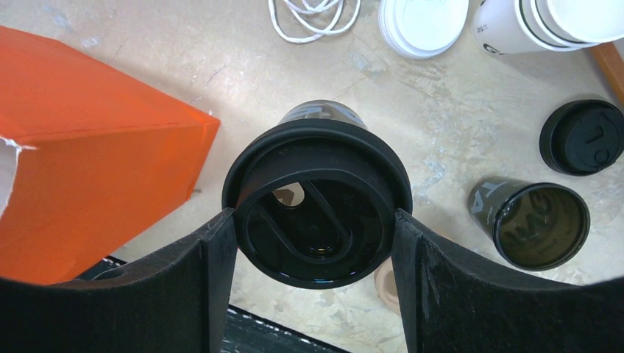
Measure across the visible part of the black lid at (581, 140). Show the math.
True size: about 8.6 cm
Edges: (581, 100), (581, 175)
Apparent size = 175 - 100 = 75 px
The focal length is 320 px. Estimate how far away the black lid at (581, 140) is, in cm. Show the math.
Distance from the camera = focal length * true size / apparent size = 320 * 8.6 / 75 = 36.7 cm
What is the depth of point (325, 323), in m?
0.45
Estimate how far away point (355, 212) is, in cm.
13.7
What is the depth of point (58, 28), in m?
0.36
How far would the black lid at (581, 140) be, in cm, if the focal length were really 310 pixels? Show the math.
Distance from the camera = focal length * true size / apparent size = 310 * 8.6 / 75 = 35.5 cm
